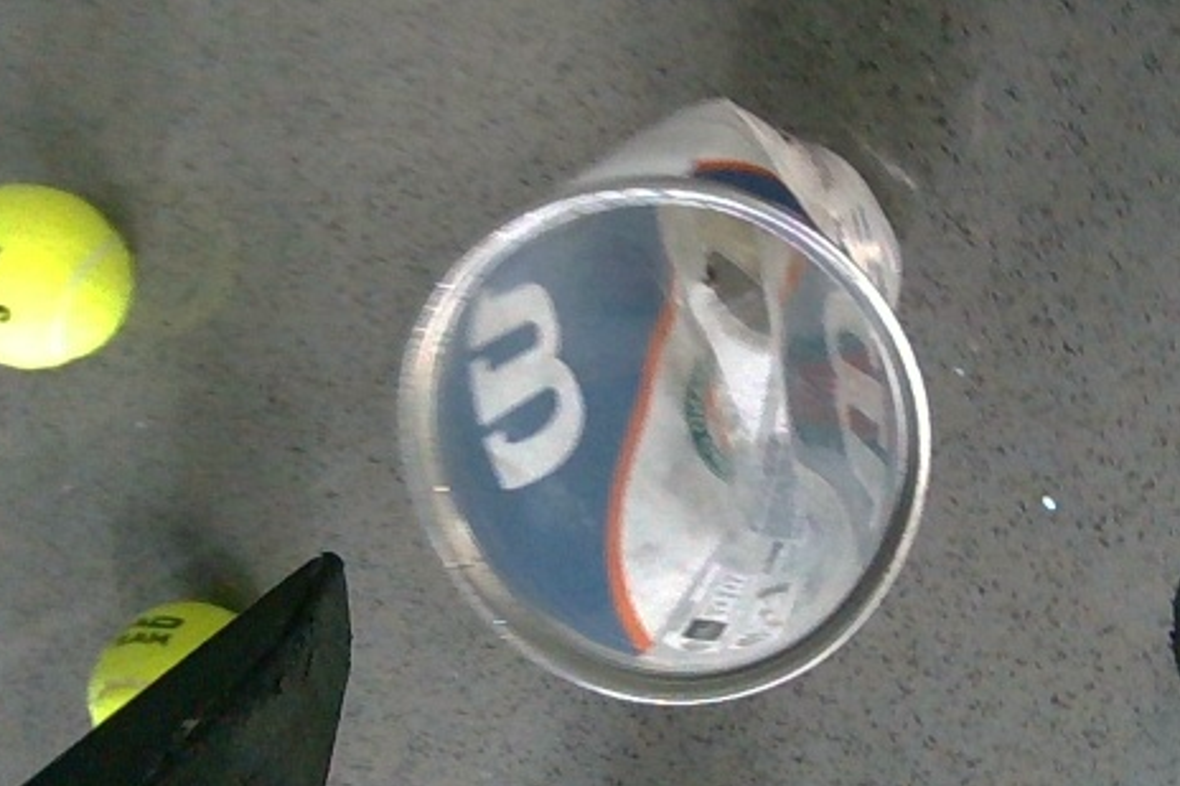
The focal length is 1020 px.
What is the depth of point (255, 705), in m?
0.080
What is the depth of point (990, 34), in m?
0.309
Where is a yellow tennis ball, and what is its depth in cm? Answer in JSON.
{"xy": [26, 268], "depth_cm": 37.4}
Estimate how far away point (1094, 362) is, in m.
0.321
